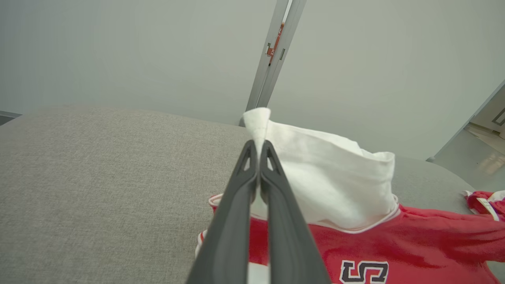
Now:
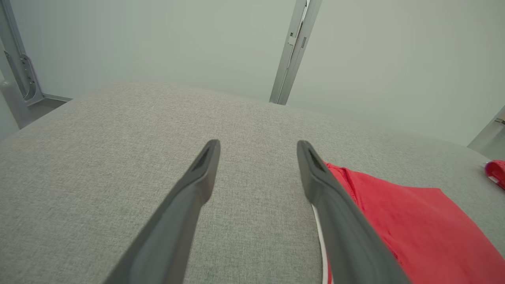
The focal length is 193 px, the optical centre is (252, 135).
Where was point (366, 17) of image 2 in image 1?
[347, 30]
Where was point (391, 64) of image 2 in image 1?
[369, 79]
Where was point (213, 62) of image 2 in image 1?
[179, 72]
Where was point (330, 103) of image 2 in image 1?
[308, 118]
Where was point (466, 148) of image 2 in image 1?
[443, 170]
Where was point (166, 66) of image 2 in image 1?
[121, 75]
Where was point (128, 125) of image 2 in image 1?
[46, 196]
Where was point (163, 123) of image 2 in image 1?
[101, 188]
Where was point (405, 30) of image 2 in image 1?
[385, 45]
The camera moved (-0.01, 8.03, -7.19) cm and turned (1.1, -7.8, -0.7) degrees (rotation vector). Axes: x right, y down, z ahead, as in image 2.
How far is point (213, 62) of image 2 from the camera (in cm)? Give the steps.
In image 1: (179, 72)
Lens distortion: small
Without the rotation = (179, 72) rotated by (-1.1, 7.8, 0.7) degrees = (209, 78)
Disparity in y = 78 - 62 = 16 px
Pixels from centre = 78 - 135 = -57 px
Depth = (focal length * move down - pixels from centre * move ahead) / disparity = (193 * 8.03 - (-57) * (-7.19)) / 16 = (1549.79 - 409.83) / 16 = 1139.96 / 16 = 71.2 cm
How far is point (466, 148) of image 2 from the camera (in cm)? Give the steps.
In image 1: (443, 170)
Lens distortion: too large to triangulate
Depth by eye: about 52.0 cm
